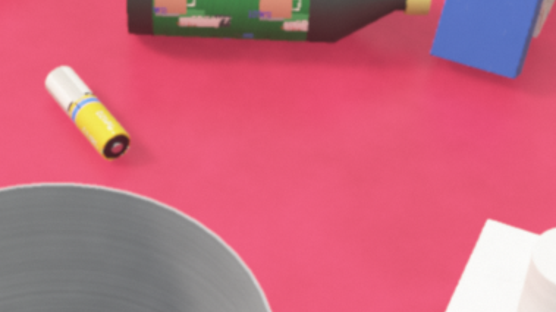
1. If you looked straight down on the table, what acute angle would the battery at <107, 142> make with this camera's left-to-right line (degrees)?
56
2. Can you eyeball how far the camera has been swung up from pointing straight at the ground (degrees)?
47
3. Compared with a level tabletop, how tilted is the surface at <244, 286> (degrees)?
89
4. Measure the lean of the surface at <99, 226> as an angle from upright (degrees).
2
